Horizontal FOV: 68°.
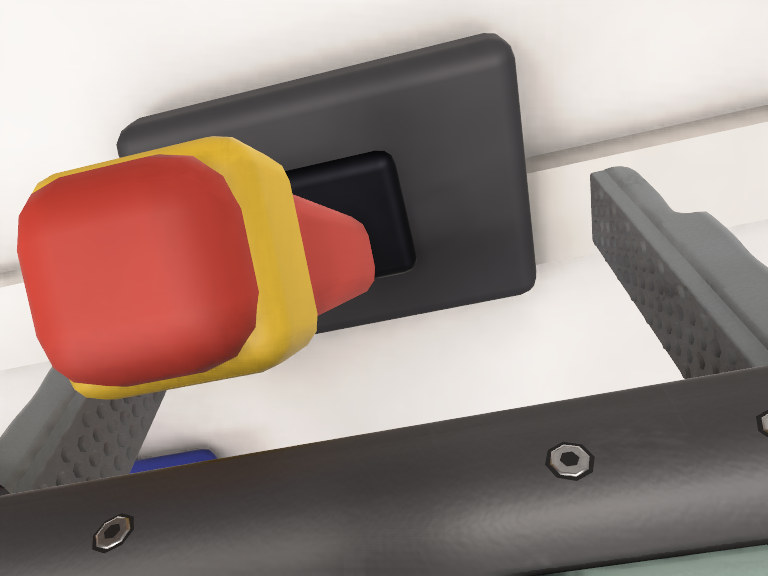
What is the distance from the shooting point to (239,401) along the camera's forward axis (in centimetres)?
29.1

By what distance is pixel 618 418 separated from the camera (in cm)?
6.1

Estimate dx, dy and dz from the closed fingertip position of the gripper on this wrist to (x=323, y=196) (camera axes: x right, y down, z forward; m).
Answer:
(-0.020, -0.022, 0.045)

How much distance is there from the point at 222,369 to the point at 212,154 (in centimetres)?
2.5

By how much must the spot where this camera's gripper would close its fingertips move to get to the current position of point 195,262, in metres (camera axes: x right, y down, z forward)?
(-0.019, 0.007, -0.093)

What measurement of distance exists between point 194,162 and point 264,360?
0.080 ft

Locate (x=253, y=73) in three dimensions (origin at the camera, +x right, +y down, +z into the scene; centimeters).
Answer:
(-4.7, -7.7, 20.4)

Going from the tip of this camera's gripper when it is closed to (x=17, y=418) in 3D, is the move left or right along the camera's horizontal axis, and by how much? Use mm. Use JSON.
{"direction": "left", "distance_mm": 69}

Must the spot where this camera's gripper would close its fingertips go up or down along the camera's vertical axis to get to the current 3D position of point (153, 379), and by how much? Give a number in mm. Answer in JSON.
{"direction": "down", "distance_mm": 20}

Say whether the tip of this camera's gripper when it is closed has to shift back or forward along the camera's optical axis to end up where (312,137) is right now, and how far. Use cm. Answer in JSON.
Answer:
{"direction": "forward", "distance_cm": 3.9}

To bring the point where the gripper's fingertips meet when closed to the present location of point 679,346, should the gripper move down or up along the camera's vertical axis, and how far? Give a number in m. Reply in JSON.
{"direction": "down", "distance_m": 0.021}

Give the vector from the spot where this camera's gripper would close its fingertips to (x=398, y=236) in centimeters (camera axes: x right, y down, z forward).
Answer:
(0.7, -0.9, 5.4)

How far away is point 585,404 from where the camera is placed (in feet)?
0.208

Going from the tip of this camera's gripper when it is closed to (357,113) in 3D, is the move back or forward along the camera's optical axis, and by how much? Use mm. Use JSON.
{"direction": "forward", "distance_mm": 35}

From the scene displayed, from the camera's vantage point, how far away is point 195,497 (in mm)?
65

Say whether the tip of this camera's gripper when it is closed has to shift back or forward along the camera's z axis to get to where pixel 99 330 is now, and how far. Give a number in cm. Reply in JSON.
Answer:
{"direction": "back", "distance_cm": 9.2}

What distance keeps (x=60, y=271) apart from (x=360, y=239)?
0.341 feet

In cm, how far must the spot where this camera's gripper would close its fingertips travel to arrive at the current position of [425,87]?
6.4

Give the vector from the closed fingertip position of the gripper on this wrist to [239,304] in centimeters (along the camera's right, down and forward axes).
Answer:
(-1.5, 1.2, -8.9)

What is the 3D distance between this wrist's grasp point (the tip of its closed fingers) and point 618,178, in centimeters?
6.1
